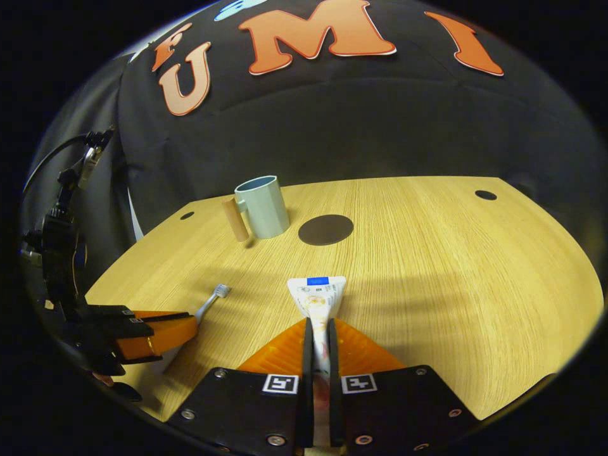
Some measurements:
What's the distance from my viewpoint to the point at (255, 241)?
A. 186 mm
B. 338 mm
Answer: B.
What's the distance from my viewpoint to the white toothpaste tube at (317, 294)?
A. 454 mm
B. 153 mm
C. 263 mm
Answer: B.
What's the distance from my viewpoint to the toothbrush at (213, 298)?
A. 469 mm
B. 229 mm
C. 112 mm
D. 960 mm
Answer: B.
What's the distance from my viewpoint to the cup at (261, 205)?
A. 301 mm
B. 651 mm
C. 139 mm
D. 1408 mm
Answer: A.
